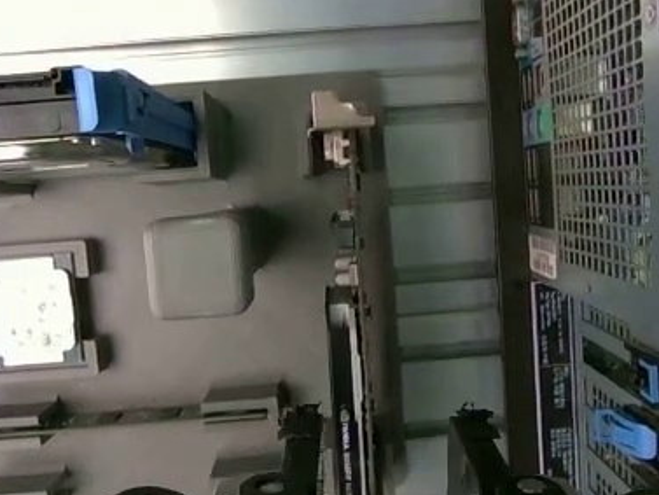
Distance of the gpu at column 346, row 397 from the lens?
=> ~26.8 cm
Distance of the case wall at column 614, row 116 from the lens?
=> ~21.7 cm
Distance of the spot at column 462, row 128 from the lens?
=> ~33.4 cm
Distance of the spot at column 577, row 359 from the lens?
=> ~32.6 cm
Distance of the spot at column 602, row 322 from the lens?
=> ~29.4 cm
